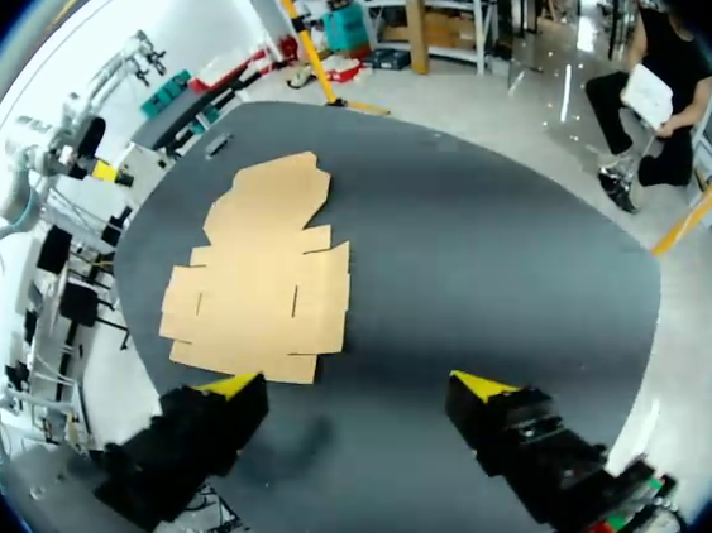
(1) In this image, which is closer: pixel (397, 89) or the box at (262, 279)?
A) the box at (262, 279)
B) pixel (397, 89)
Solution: A
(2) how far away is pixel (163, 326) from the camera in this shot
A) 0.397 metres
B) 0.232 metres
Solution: A
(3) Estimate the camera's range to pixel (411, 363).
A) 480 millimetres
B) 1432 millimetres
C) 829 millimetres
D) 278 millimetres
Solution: D
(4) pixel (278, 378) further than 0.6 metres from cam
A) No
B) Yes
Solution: A
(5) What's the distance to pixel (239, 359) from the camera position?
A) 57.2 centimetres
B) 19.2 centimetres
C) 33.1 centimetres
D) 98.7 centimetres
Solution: C
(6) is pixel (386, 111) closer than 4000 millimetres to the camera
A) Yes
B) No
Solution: A
